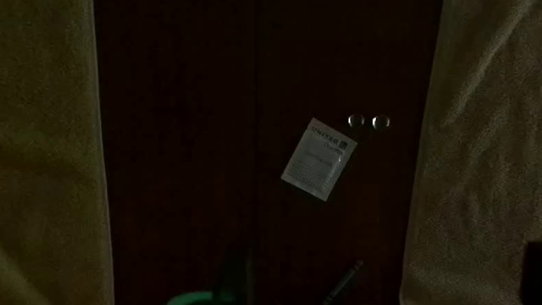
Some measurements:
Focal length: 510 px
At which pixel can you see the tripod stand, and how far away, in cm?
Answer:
tripod stand not found
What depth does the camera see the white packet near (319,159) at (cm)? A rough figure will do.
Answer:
59cm
